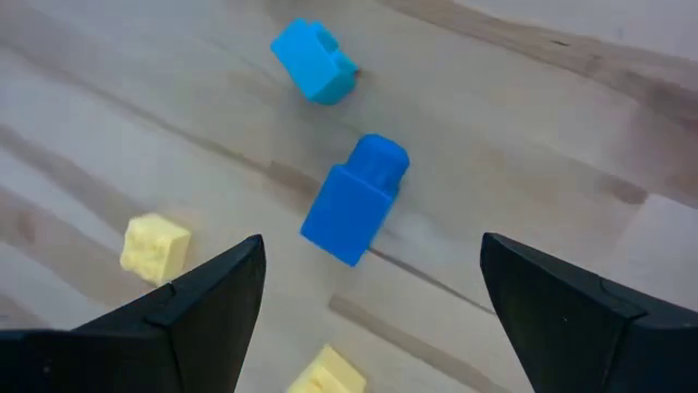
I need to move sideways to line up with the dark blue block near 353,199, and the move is 8 mm left.
